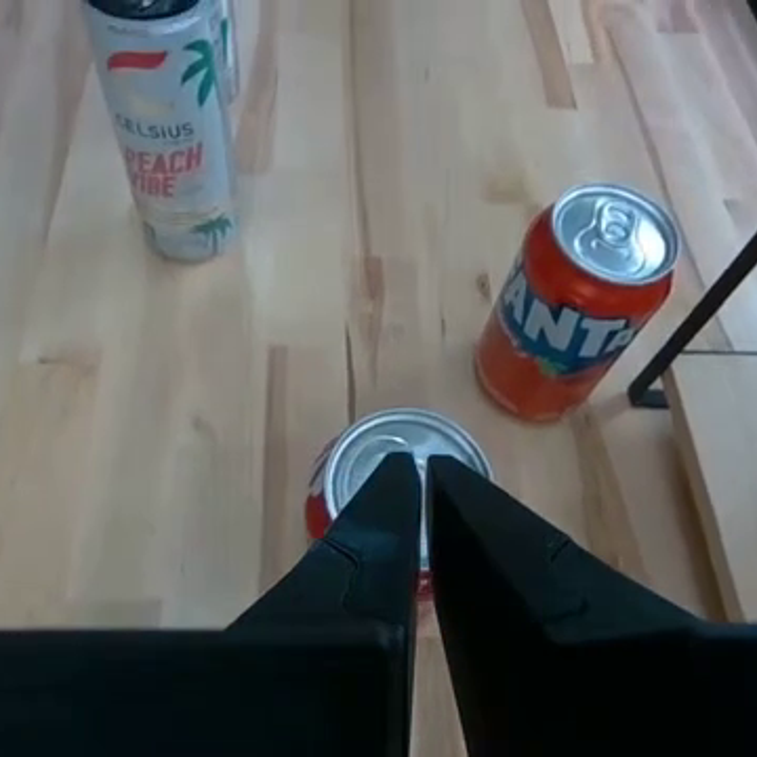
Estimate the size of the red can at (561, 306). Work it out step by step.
True size ≈ 12.3 cm
Endpoints: (490, 395), (648, 200)
Size in the image = √((648 − 490)² + (395 − 200)²) = 251 px
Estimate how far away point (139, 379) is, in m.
0.362
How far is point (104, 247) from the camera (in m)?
0.402
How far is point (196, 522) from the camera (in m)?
0.327
